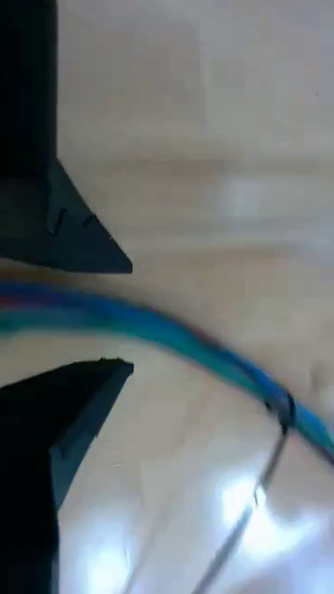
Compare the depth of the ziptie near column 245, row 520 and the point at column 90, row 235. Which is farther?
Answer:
The ziptie near column 245, row 520
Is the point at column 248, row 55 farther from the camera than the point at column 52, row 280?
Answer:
Yes
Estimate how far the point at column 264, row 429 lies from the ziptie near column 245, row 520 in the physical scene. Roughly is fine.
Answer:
5 cm
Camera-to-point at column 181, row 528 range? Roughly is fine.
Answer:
14 cm
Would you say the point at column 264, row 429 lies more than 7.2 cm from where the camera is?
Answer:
Yes
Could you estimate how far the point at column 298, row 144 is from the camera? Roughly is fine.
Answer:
15 cm
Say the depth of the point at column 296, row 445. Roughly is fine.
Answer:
17 cm
